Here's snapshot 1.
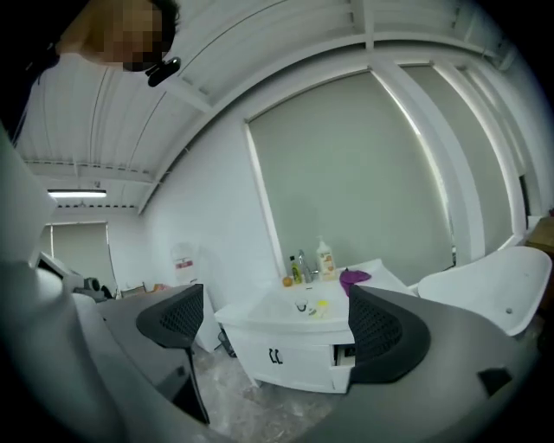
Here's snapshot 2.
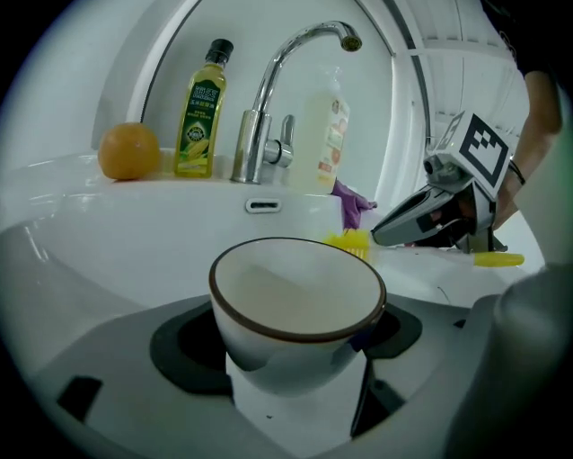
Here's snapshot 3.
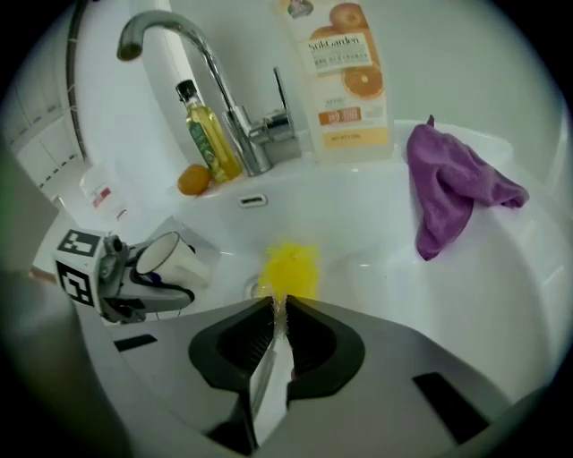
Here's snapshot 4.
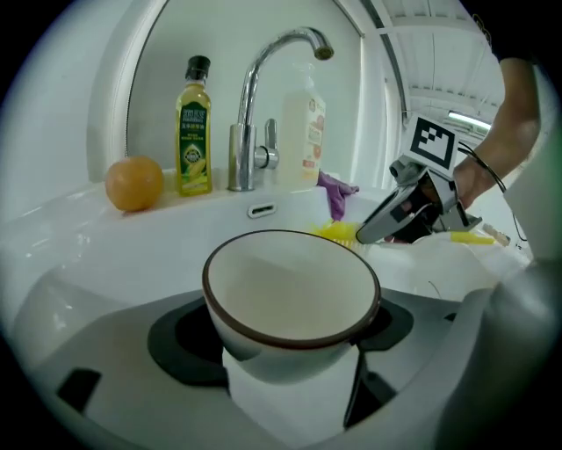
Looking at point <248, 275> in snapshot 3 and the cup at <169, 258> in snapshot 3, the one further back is point <248, 275> in snapshot 3.
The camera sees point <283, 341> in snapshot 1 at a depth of 51.7 centimetres.
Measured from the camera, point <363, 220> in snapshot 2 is 34.0 centimetres away.
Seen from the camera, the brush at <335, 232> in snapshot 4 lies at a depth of 21.3 centimetres.
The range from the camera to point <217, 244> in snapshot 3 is 30.9 centimetres.
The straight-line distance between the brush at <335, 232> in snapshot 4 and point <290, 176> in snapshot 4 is 15.6 centimetres.
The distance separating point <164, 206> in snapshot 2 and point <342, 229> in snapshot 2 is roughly 34.5 centimetres.
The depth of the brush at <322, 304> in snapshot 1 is 73.2 centimetres.
